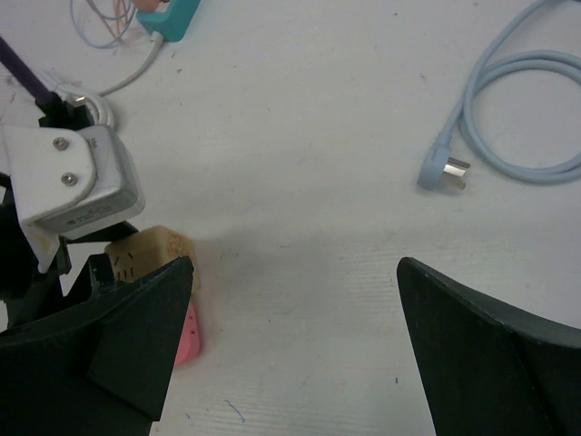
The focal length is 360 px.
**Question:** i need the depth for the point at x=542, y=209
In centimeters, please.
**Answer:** 27.8

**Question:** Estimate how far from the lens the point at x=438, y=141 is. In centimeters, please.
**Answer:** 30.0

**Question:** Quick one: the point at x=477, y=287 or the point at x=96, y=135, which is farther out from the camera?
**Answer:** point at x=477, y=287

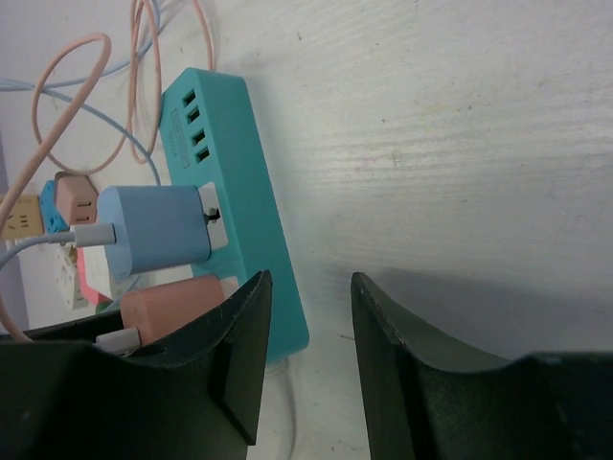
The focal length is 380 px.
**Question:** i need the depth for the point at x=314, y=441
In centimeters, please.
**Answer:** 20.8

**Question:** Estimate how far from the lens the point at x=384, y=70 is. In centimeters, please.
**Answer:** 15.3

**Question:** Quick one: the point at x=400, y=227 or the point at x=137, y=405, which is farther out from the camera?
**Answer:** point at x=400, y=227

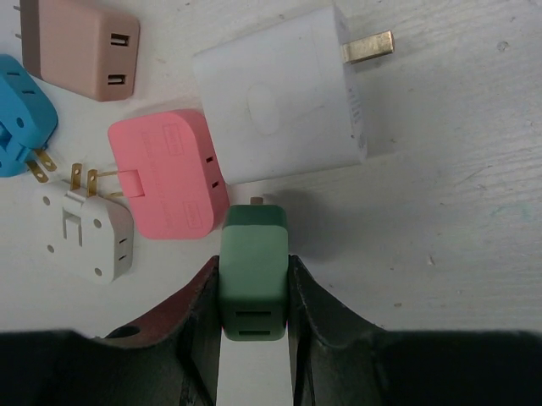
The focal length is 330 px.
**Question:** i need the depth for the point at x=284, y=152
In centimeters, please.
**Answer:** 12.2

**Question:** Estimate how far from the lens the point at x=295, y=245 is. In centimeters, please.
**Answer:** 17.0

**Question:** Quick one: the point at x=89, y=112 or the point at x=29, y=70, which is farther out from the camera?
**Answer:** point at x=89, y=112

